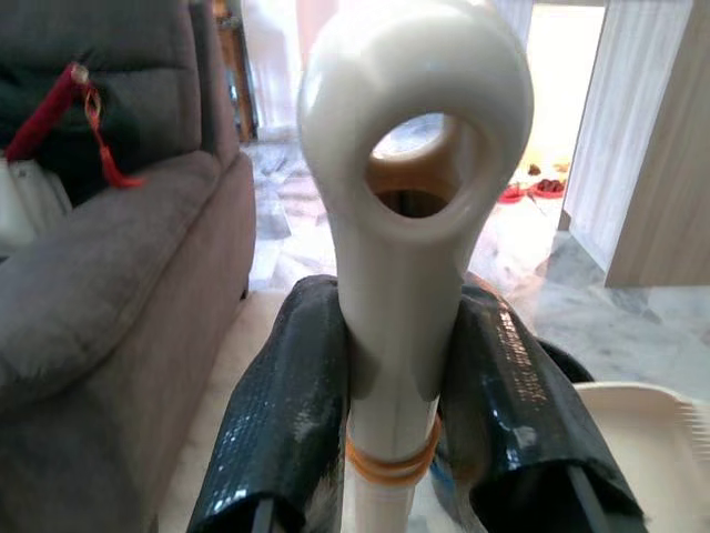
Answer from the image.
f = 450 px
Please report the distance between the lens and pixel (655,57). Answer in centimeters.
115.9
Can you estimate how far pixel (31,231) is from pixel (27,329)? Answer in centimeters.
44.2
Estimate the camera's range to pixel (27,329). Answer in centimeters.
51.5
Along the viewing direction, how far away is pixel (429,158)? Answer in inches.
2.7
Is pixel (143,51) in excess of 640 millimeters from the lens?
yep
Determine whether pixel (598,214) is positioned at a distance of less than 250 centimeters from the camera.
yep
